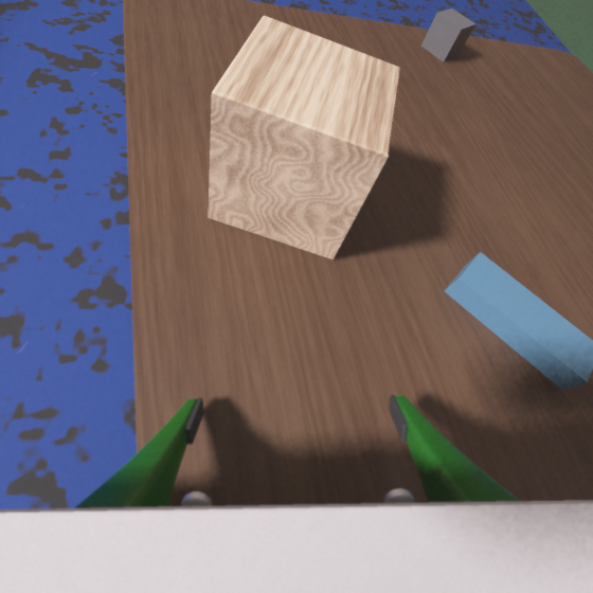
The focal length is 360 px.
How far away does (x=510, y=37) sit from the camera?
0.353 metres

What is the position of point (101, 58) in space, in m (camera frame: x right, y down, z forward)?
(-0.107, -0.130, 0.198)

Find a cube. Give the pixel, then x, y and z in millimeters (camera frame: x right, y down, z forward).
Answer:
(299, 137), at (1, -51, 116)

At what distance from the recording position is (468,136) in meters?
0.242

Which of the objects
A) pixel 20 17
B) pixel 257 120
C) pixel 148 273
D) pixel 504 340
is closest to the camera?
pixel 257 120

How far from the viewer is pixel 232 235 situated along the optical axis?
158 millimetres

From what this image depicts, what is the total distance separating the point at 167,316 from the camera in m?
0.133

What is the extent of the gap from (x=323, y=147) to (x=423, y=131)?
0.483 feet

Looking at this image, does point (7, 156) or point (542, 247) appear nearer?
point (7, 156)

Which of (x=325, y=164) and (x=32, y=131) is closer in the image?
(x=325, y=164)

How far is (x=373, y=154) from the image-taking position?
0.115 meters

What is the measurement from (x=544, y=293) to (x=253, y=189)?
0.155 m

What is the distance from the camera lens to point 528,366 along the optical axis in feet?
0.521

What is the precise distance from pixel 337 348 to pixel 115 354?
0.261ft

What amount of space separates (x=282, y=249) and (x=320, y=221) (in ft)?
0.077

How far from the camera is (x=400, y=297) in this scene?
16.2 centimetres

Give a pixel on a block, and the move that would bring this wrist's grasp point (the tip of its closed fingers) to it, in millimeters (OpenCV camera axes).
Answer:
(524, 322), offset (98, -23, 41)

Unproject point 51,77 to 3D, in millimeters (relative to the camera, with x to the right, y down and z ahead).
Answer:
(-123, -110, 182)

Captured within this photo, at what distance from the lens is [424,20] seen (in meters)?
0.325
